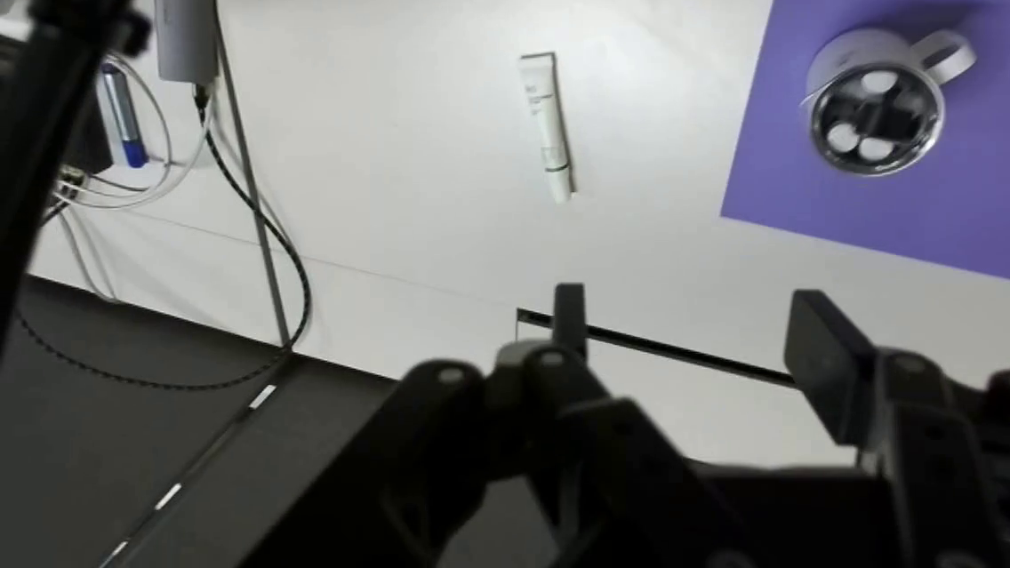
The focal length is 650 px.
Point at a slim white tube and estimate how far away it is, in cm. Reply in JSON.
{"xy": [547, 118], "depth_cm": 61.3}
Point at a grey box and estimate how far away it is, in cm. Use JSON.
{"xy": [185, 30], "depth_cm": 66.7}
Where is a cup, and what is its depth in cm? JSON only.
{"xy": [840, 61], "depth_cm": 46.1}
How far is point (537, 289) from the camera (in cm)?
74.6
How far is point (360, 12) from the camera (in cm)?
62.9
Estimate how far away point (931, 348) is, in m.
0.647
